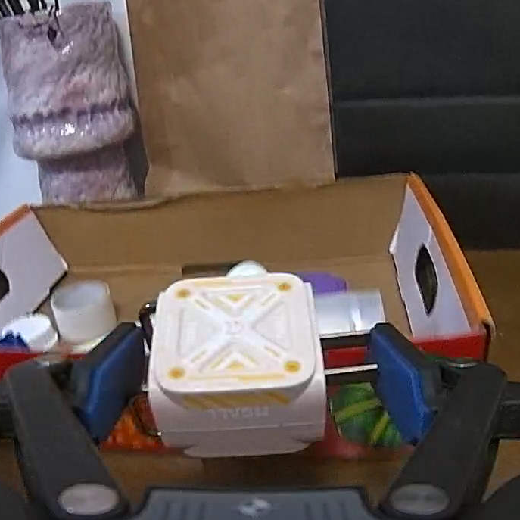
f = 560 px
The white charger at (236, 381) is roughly 1.5 inches across.
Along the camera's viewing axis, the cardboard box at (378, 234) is 17.3 inches out.
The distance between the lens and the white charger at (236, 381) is 4.6 inches.
